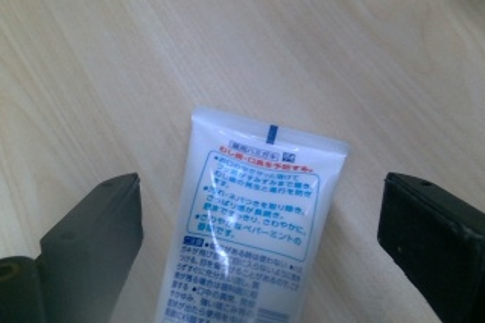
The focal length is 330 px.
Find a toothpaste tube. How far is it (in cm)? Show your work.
Pixel: (263, 171)
Edge pixels: (176, 231), (314, 257)
Size in the image = √((314 − 176)² + (257 − 231)²) = 140 px
Actual size ≈ 4.7 cm
Depth = focal length × actual size ÷ size in the image = 330 × 4.7 ÷ 140 = 11.1 cm
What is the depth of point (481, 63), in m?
0.142
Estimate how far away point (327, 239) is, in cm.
13.0
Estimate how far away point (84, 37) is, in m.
0.150
